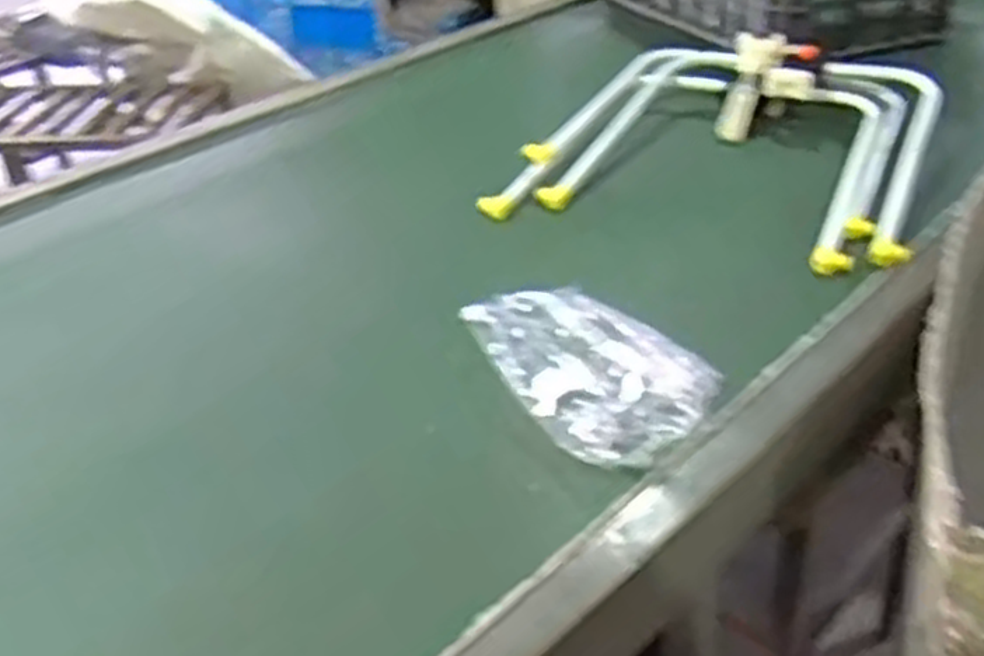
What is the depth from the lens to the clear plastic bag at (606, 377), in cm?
107.6
